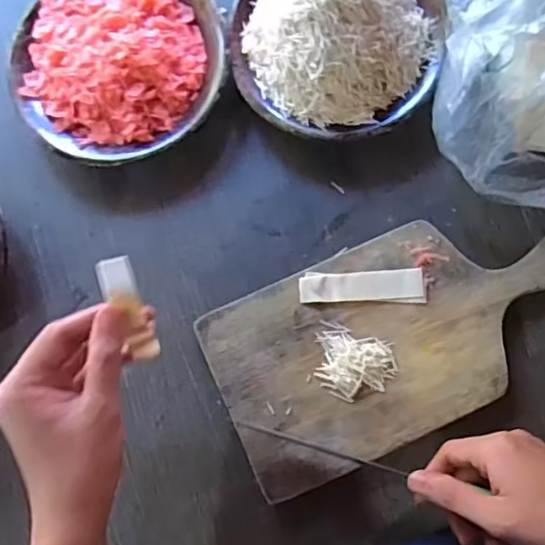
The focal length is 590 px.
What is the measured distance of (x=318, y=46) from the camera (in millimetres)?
470

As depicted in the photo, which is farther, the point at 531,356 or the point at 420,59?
the point at 420,59

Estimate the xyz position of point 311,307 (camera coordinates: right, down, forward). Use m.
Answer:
(0.034, 0.028, 0.477)

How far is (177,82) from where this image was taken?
52.4 centimetres

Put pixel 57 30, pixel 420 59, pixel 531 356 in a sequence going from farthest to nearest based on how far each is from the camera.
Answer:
pixel 57 30 → pixel 420 59 → pixel 531 356

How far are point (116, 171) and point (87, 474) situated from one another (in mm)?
267

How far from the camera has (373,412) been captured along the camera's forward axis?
17.65 inches

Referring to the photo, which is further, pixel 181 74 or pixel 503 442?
pixel 181 74

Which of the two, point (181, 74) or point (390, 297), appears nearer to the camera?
point (390, 297)

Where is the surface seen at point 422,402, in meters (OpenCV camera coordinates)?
(0.118, 0.102, 0.444)

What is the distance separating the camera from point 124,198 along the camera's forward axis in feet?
1.776

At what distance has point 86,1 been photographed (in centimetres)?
55.5

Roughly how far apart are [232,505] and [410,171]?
30.8 centimetres

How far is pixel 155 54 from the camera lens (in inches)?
20.36

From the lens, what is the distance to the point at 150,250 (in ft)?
1.735

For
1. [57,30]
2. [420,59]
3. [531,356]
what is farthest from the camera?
[57,30]

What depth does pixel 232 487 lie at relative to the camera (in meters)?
0.471

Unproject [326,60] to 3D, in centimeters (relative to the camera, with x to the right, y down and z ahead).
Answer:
(4.6, -16.7, 47.2)

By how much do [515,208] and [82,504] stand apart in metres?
0.382

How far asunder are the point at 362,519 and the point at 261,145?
1.050ft

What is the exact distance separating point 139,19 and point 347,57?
184 mm

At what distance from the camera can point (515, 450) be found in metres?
0.352

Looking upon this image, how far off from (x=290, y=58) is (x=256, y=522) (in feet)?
1.210
